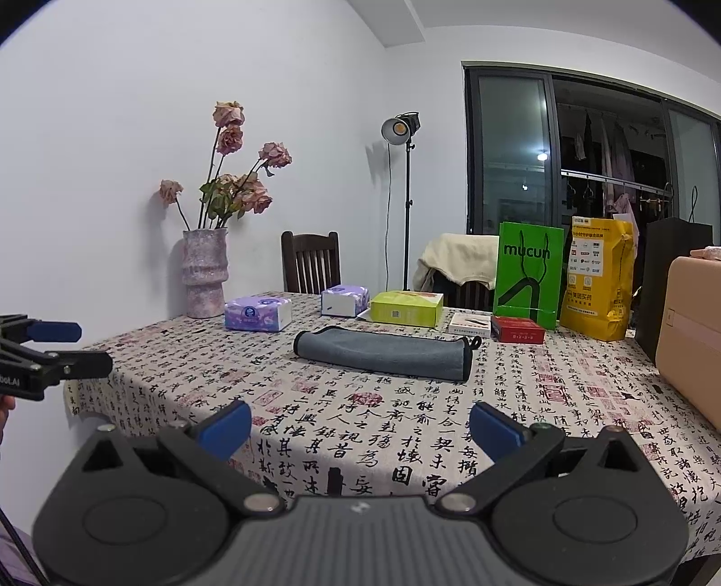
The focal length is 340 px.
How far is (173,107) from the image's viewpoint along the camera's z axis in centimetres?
69.6

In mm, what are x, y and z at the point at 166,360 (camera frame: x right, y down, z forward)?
(-361, 66, 541)

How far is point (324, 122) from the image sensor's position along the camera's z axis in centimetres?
145.1

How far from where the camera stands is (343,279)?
1.829 metres

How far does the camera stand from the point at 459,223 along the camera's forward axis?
7.078 feet

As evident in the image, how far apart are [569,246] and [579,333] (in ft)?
0.763

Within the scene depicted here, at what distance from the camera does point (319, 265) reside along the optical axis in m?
1.545

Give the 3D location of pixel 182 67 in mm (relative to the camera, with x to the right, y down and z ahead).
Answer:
(-539, -775, 669)

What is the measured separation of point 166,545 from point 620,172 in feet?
12.735

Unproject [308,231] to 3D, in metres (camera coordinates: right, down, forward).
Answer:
(-0.245, -0.426, 1.473)

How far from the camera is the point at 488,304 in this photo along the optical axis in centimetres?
166.6

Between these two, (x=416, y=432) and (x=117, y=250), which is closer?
(x=416, y=432)

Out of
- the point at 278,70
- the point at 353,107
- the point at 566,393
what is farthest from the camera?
the point at 353,107

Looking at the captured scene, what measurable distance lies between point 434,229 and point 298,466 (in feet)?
6.962

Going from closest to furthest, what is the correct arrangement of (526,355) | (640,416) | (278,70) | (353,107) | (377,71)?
1. (640,416)
2. (526,355)
3. (278,70)
4. (353,107)
5. (377,71)

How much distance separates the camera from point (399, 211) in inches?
83.12

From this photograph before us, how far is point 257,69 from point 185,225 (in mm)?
701

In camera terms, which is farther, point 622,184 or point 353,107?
point 622,184

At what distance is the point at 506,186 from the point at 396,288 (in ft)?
3.631

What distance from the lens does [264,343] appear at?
0.653 m

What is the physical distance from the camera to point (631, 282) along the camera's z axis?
2.206 feet

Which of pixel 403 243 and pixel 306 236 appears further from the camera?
pixel 403 243
